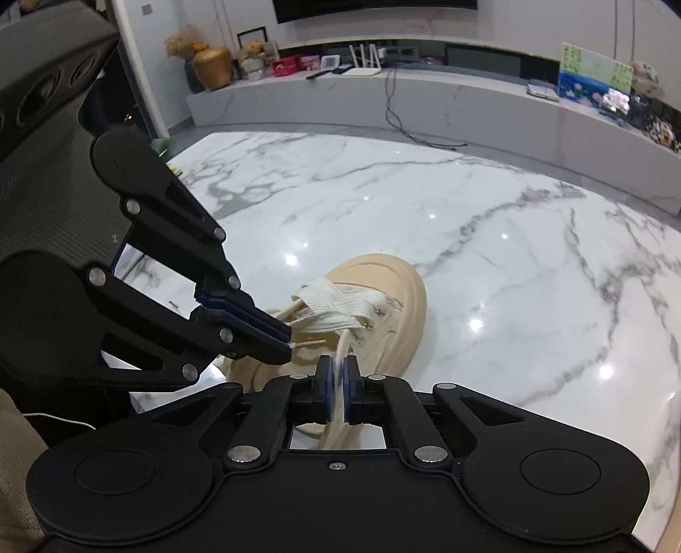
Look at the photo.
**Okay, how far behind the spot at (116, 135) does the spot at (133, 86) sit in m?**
approx. 1.66 metres

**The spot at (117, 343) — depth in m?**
approx. 0.09 metres

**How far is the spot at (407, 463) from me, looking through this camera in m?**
approx. 0.05 metres

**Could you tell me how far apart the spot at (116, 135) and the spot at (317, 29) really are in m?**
approx. 2.02 metres

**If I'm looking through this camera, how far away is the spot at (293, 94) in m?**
approx. 1.66 metres

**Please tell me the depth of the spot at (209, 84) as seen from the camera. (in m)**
approx. 1.92 metres

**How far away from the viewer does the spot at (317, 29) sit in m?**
approx. 1.48 metres

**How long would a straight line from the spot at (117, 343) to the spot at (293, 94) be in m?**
approx. 1.98 metres

